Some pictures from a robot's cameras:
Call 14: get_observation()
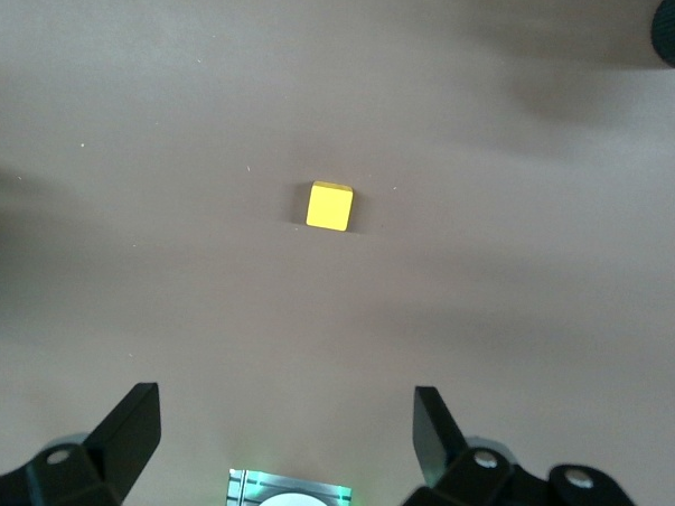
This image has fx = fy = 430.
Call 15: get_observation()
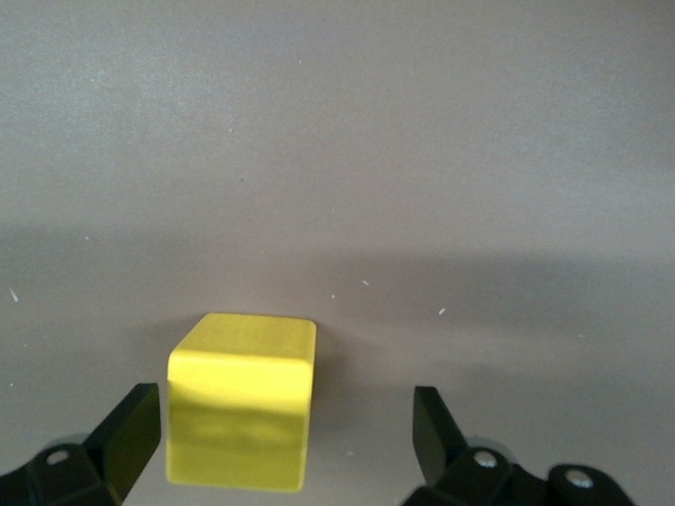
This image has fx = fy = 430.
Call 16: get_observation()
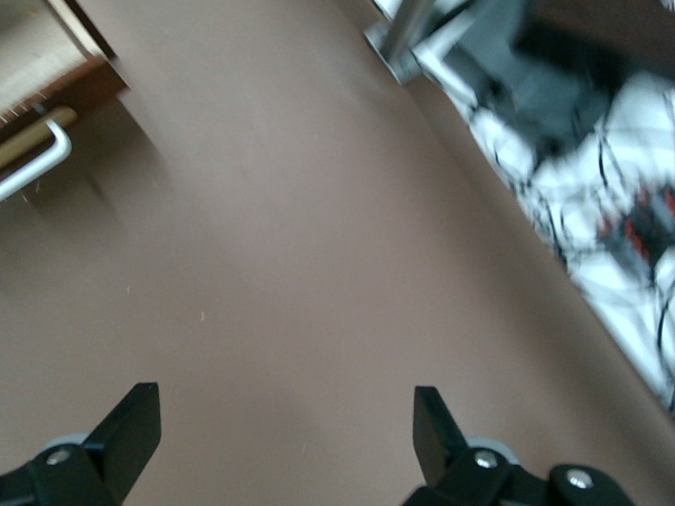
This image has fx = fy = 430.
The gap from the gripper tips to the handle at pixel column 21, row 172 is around 39.2 centimeters.
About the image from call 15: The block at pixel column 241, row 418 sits 14.8 centimeters from the camera.
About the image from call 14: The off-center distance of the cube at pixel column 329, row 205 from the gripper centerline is 2.7 centimeters right.
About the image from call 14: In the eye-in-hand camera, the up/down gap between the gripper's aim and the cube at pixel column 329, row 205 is 5.8 centimeters up.
